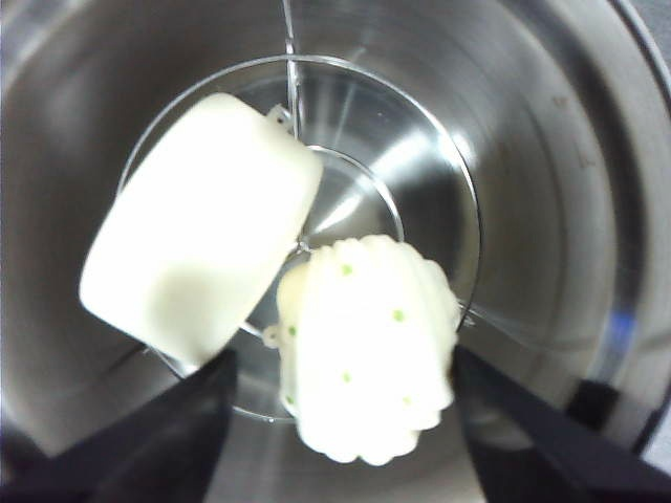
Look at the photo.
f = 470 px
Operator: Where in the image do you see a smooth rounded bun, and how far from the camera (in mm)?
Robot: (x=199, y=262), 103 mm
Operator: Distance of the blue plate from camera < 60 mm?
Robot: I can't find the blue plate in this picture.
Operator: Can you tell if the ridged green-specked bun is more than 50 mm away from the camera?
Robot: Yep.
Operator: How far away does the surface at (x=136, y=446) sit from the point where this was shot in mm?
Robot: 77 mm.
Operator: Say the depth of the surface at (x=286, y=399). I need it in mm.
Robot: 118 mm.
